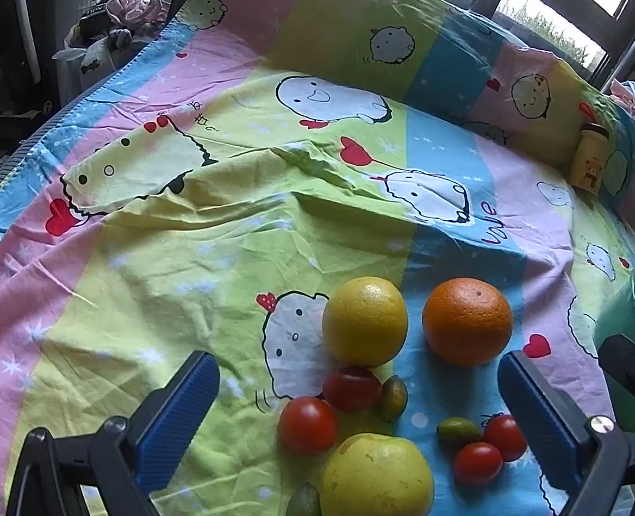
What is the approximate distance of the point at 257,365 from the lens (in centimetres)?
16.3

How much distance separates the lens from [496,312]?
0.621ft

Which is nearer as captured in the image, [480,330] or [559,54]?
[480,330]

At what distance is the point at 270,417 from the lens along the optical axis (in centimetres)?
15.5

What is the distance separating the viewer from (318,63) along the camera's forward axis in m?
0.475

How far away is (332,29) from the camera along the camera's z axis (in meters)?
0.456

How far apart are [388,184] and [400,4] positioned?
0.390m

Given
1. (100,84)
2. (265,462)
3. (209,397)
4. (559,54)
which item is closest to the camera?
(209,397)

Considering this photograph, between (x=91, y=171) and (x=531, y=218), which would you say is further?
(x=531, y=218)

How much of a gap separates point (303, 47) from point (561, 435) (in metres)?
0.568

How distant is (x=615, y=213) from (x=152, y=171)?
842 mm

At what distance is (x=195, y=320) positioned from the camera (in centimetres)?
18.1

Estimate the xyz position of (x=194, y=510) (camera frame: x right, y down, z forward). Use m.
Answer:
(-0.062, 0.115, 0.115)

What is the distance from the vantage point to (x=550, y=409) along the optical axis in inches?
2.59

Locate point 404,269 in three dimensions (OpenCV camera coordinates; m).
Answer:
(0.067, 0.009, 0.250)

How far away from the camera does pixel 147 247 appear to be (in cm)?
22.2

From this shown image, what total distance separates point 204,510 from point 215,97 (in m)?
0.377

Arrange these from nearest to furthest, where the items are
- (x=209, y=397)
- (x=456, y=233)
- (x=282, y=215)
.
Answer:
(x=209, y=397)
(x=282, y=215)
(x=456, y=233)

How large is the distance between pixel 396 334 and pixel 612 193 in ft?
2.431

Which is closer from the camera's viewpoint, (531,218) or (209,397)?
(209,397)

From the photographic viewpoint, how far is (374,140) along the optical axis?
1.216ft

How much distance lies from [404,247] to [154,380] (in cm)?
19.9

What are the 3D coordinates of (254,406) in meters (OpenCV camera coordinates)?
(-0.033, 0.072, 0.151)
